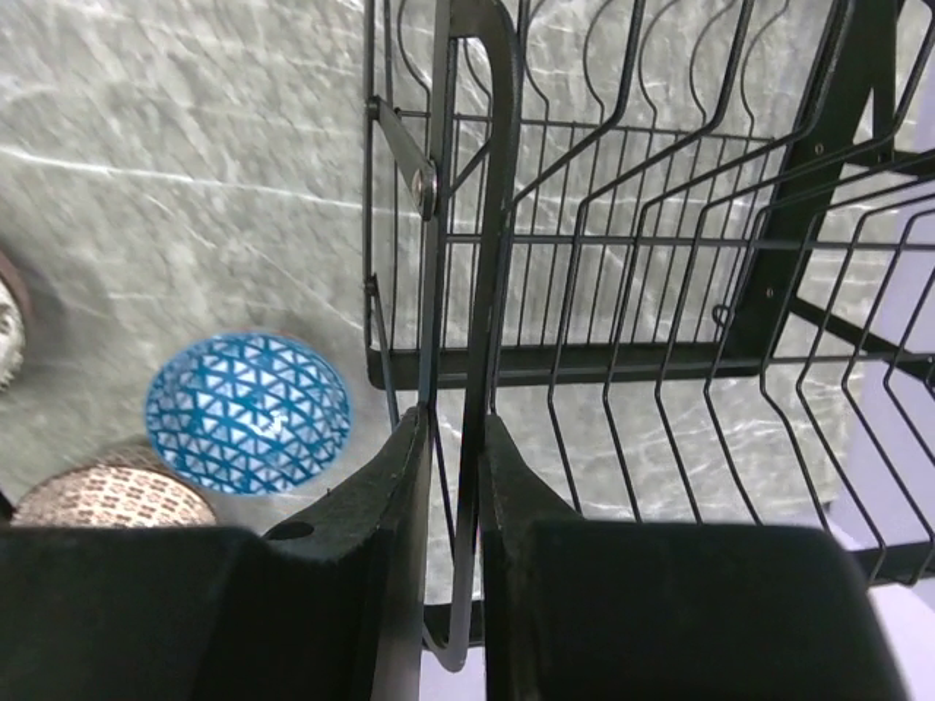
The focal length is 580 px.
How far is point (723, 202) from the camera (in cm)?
40.4
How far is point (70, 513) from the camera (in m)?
0.341
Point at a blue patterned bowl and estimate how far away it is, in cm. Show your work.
Location: (249, 409)
Endpoints: (145, 413), (351, 413)
Span in the image = 351 − 145 = 206 px
Actual span ≈ 11.7 cm
Distance from the camera = focal length × actual span / span in the image = 580 × 11.7 / 206 = 32.9 cm
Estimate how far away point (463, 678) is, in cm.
54.3
